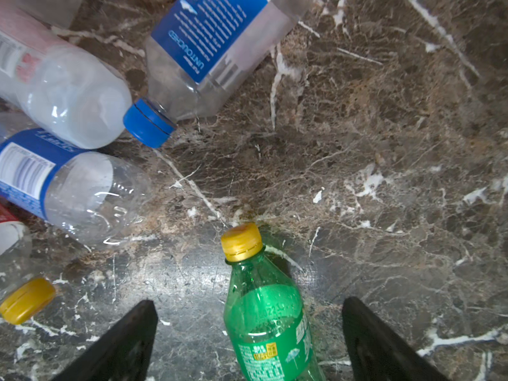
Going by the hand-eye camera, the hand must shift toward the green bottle down.
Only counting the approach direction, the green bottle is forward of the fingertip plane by 0.028 meters.
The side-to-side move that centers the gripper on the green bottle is 0.013 meters right.
